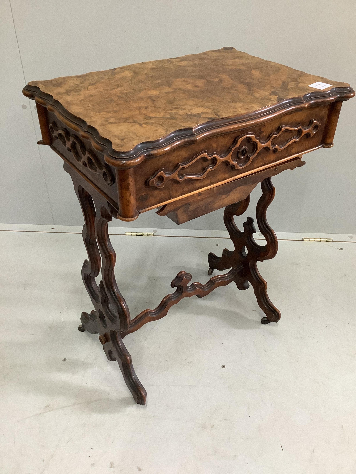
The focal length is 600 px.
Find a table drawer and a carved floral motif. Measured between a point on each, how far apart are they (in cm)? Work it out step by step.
Table drawer: at (227, 156), depth ≈ 116.3 cm
Carved floral motif: at (234, 153), depth ≈ 117.7 cm
Gap across the image ≈ 1.6 cm
Depth gap = 117.7 - 116.3 = 1.4 cm
Distance = sqrt(gap across the image^2 + depth gap^2) = sqrt(1.6^2 + 1.4^2) = 2.1 cm
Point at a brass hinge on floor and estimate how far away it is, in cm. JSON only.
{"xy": [316, 239], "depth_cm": 203.4}
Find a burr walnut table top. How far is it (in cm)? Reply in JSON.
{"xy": [174, 95], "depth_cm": 120.8}
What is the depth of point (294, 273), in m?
1.859
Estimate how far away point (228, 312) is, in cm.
169.8
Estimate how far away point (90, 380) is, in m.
1.487
